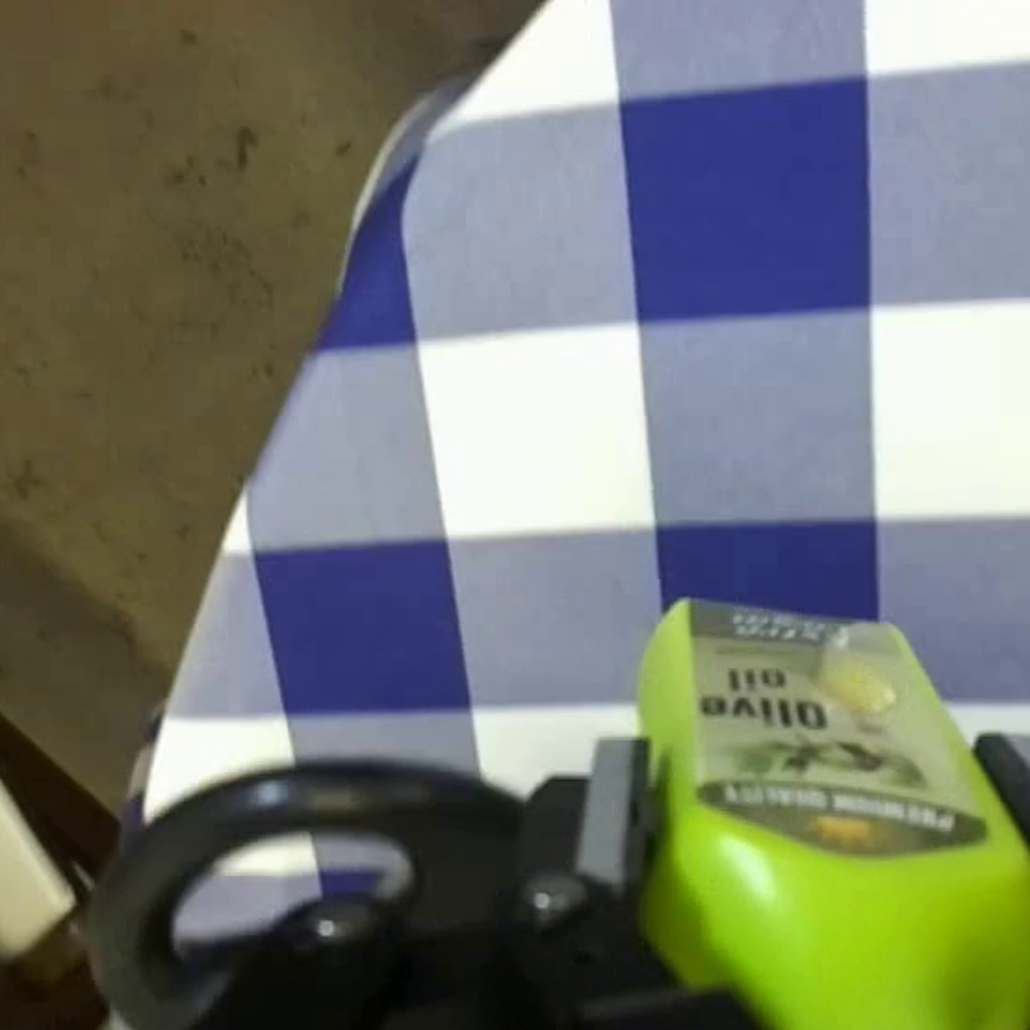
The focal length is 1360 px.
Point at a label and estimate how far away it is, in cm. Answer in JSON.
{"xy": [823, 754], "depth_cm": 15.7}
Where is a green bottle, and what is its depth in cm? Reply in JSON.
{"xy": [847, 902], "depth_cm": 13.3}
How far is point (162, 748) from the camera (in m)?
0.316
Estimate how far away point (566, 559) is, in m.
0.277
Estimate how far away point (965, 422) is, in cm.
25.0
